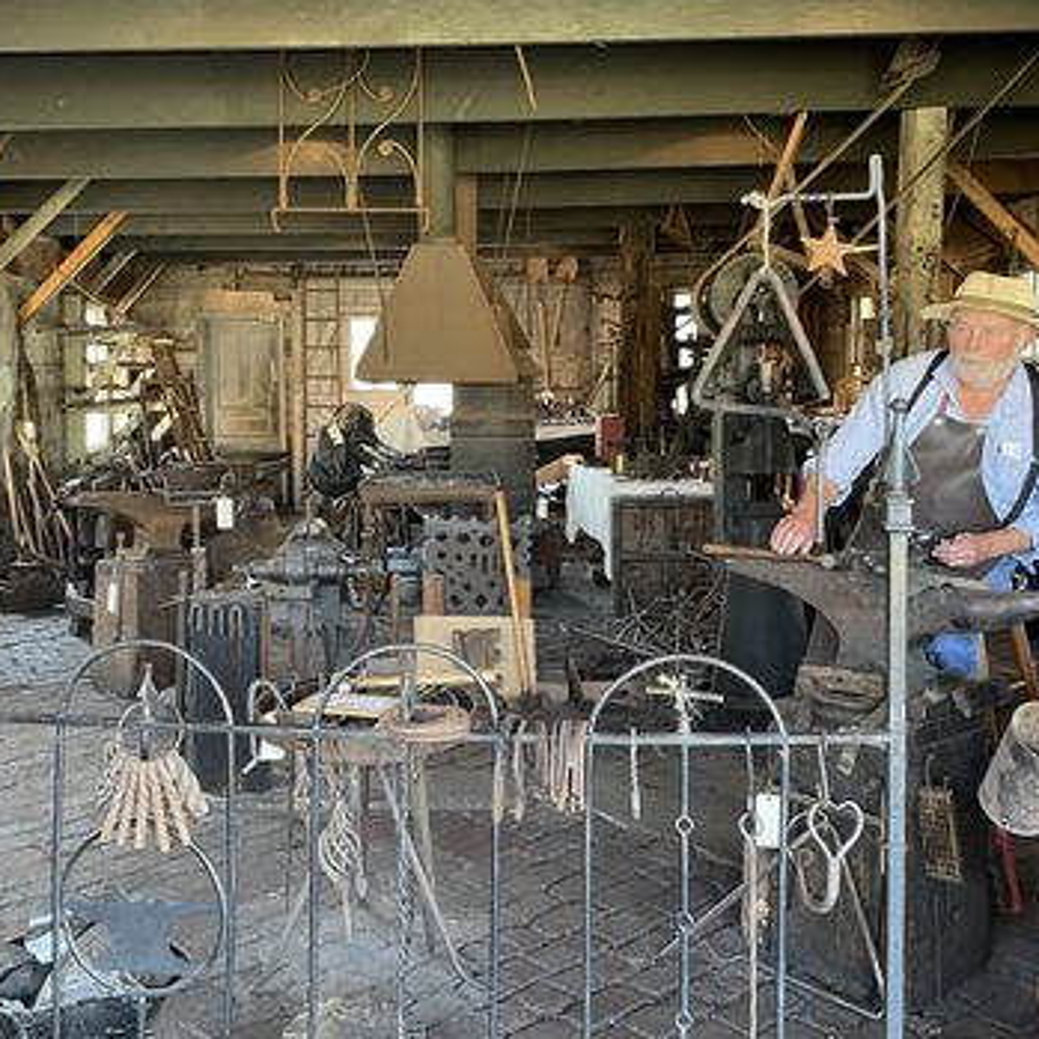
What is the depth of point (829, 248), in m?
3.79
